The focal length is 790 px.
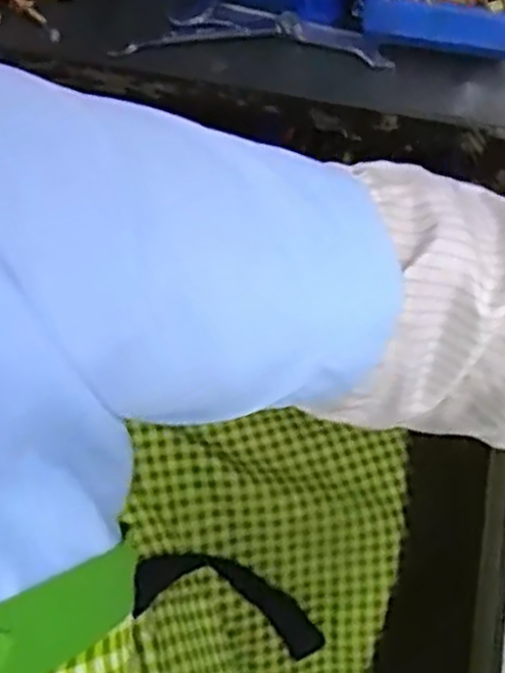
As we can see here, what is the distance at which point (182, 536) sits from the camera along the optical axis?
0.539 metres

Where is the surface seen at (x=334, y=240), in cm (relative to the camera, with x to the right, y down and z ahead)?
(2.6, -3.0, 24.4)

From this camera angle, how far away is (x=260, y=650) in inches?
22.56

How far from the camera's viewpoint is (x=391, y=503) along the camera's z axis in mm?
578

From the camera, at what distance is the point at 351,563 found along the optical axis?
1.873 feet

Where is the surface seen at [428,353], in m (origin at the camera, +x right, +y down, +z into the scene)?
(0.063, 0.005, 0.281)

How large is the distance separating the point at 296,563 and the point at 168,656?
12.0 cm

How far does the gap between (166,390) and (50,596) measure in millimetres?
74

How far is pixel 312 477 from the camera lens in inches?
22.29

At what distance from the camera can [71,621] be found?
26.7 cm

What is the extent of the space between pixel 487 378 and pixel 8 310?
18.1 cm

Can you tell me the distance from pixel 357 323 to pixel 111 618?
125mm

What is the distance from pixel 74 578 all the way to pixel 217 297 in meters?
0.106

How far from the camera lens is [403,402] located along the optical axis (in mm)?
293

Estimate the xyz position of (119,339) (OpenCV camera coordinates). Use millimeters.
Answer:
(-33, -1, 211)

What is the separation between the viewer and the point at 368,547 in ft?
1.869

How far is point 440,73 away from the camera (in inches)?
18.74
